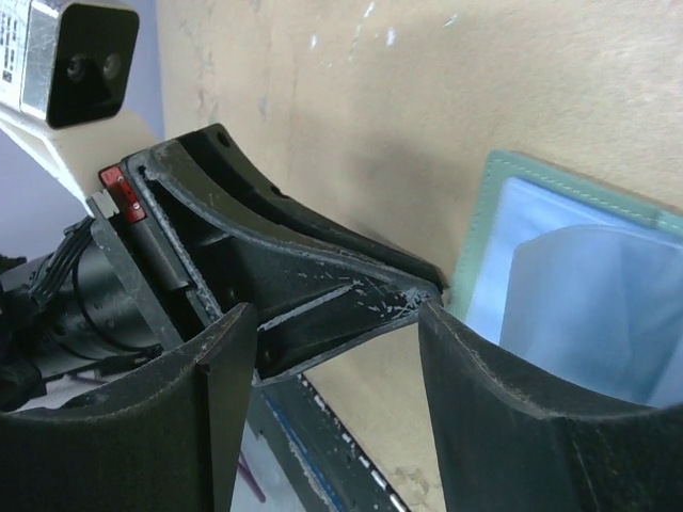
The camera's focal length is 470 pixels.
### Please compute the straight-line distance between point [419, 53] and point [461, 463]. Report lengths in m.
0.157

### Which is closer to where the photo was taken from, point [167, 120] or point [626, 121]?
point [626, 121]

### Work out how far point [331, 232] is from the camera's viewpoint. Report lengths in m.
0.186

### How far away from the viewer does point [656, 289] sit, in m?
0.119

### How far away does point [419, 53] sit from the point where this was shot, in m?
0.190

### Please tell me the depth of point [461, 463] as seen from the camera. Report lengths in m.
0.096

### Can you measure point [404, 390] to point [331, 232], in m?
0.099

### camera to point [404, 390] distance pls
Report lengths in m.
0.235

